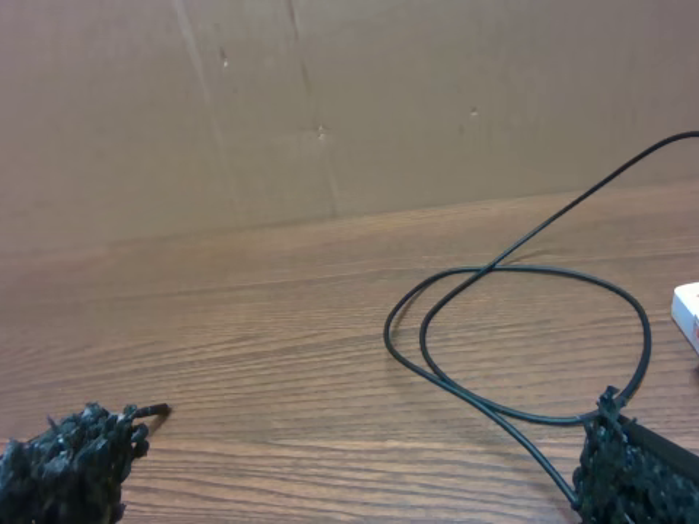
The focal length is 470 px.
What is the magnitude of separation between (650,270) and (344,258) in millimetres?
305

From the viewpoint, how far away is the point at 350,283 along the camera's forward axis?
0.50 metres

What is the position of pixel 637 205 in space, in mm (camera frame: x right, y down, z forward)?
(314, -61, 506)

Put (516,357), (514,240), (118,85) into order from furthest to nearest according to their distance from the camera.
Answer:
1. (118,85)
2. (514,240)
3. (516,357)

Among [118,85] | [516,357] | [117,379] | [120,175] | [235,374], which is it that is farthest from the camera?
[120,175]

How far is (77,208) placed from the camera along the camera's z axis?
0.74 meters

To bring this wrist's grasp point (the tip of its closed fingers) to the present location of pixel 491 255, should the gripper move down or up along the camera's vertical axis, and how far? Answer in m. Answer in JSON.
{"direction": "up", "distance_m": 0.041}

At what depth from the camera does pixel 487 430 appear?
0.30m

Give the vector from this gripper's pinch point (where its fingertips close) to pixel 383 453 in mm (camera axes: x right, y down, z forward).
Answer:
(20, 88, 208)

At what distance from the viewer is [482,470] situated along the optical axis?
0.907ft

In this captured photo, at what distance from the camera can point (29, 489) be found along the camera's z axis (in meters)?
0.07

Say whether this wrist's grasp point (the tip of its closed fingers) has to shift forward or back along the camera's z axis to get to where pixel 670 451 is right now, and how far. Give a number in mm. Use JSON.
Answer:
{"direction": "back", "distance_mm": 23}

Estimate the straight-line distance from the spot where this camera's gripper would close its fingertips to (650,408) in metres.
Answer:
0.27

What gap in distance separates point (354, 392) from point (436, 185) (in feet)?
1.11

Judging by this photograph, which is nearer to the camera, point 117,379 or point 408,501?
point 408,501

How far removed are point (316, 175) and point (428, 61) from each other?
201 millimetres

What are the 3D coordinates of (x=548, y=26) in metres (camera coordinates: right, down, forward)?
(0.213, -0.252, 0.498)

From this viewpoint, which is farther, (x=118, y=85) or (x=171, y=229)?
(x=171, y=229)

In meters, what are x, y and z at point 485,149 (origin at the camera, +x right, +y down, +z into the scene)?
(0.167, -0.138, 0.574)

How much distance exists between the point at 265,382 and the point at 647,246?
37.0 cm

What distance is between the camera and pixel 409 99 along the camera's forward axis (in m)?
0.56

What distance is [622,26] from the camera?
48.4 cm

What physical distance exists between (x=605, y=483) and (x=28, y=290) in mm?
763

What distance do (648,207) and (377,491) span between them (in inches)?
16.63

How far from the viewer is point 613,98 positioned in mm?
517

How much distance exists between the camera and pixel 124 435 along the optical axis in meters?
0.09

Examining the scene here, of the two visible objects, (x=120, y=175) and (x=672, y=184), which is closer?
(x=672, y=184)
